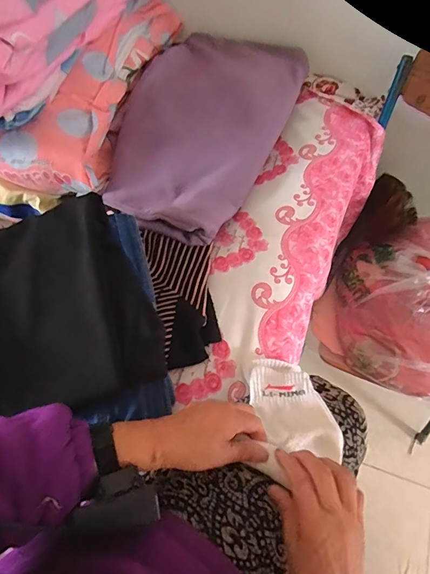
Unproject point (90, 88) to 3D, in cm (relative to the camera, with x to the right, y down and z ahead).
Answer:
(-20.6, -32.8, 64.6)

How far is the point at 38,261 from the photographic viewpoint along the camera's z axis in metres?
0.480

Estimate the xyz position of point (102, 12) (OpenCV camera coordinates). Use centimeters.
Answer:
(-18.6, -45.2, 64.3)

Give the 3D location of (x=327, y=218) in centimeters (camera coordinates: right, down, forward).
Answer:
(18.4, -11.2, 63.9)

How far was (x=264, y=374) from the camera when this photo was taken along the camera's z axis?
51.6 cm

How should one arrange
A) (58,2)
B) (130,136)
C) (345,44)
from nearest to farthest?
(58,2) → (130,136) → (345,44)

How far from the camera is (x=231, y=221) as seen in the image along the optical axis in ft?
2.128

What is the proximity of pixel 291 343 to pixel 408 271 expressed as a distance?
336 millimetres

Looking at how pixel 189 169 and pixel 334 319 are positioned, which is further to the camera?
pixel 334 319

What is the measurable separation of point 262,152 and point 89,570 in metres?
0.612

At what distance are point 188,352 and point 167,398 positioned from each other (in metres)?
0.074

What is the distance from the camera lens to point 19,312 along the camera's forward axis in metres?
0.459

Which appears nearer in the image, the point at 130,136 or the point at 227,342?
the point at 227,342

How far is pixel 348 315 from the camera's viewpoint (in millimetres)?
785

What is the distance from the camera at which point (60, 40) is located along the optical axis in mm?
561

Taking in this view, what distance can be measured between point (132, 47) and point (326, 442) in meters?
0.720

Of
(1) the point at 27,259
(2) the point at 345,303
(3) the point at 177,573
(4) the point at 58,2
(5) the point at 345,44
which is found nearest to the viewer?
(3) the point at 177,573

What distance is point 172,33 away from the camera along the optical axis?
807 mm

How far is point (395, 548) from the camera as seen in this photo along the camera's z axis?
0.992 m

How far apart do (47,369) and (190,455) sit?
198 mm

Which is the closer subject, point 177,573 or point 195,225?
point 177,573

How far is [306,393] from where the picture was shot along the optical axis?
0.491m

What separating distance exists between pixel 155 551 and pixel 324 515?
0.158 m
